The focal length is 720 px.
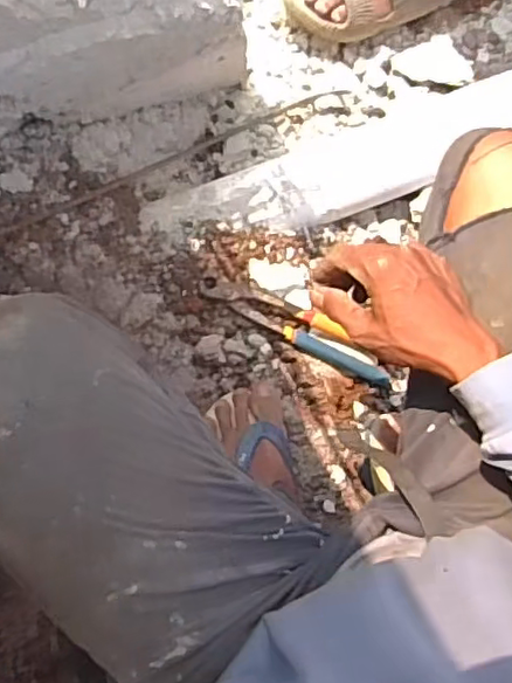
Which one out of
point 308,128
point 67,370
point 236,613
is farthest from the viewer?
point 308,128

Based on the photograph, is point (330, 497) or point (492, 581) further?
point (330, 497)

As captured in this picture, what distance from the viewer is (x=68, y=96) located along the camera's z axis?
2.135 ft

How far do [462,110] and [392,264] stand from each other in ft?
1.427

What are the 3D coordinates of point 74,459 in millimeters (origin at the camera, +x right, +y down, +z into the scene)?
(-94, 61, 381)

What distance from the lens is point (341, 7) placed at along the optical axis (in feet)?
2.921

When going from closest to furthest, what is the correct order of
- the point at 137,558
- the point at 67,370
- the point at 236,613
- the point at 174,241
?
the point at 67,370
the point at 137,558
the point at 236,613
the point at 174,241

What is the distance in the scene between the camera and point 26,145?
691 mm

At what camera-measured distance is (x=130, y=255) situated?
0.704 m

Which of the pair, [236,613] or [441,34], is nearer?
[236,613]

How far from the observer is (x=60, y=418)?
1.229ft

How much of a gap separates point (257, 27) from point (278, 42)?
0.038 m

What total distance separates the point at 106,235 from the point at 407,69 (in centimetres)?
49.3

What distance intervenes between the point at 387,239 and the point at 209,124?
251mm

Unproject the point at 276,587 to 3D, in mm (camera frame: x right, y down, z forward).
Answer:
(14, 164, 483)

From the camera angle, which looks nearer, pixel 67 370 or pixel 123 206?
pixel 67 370

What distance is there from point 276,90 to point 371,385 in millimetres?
402

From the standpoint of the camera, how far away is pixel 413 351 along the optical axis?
0.484m

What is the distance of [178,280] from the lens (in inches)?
28.95

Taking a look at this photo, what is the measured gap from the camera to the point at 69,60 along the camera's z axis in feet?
1.874

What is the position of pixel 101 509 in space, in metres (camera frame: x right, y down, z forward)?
(-0.083, 0.090, 0.395)

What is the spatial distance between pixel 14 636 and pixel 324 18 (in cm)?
77.5

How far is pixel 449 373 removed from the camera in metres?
0.474
